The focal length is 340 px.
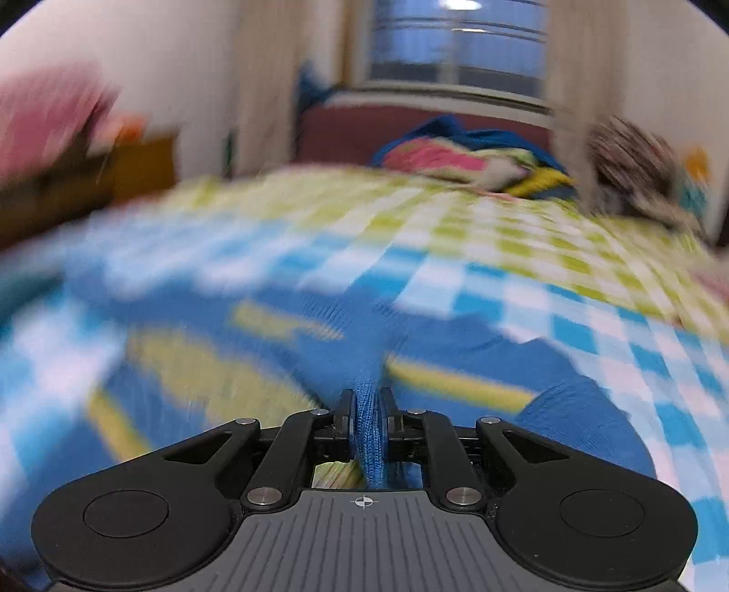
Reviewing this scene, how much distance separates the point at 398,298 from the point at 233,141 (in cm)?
228.3

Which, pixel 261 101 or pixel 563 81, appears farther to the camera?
pixel 261 101

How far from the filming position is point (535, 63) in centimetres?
157.6

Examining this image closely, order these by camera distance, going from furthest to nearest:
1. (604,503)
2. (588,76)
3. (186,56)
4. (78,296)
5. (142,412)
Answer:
1. (186,56)
2. (588,76)
3. (78,296)
4. (142,412)
5. (604,503)

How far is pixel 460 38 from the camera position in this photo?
1662mm

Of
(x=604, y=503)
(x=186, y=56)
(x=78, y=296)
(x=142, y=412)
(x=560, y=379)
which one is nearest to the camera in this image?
(x=604, y=503)

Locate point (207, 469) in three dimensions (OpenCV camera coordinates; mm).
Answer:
(-34, 33, 62)

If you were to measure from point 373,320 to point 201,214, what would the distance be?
53.2cm

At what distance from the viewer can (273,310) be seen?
0.298 meters

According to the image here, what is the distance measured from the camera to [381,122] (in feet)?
5.886

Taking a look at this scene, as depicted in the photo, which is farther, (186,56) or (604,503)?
(186,56)

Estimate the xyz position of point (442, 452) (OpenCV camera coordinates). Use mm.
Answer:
(18, 32, 73)

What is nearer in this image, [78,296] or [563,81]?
[78,296]

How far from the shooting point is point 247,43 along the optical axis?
167.8 cm

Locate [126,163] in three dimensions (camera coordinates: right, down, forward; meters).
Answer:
(-0.947, -0.602, 1.006)

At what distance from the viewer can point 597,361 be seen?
27.2cm

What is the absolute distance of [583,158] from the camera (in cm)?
145.5

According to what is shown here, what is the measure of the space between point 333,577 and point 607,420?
0.232 meters

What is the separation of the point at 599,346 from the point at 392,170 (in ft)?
5.104

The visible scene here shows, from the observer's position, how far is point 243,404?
19.9 cm

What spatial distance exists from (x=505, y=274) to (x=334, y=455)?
1.288ft

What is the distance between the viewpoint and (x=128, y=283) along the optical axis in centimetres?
34.2

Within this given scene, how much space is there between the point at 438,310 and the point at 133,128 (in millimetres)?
1586
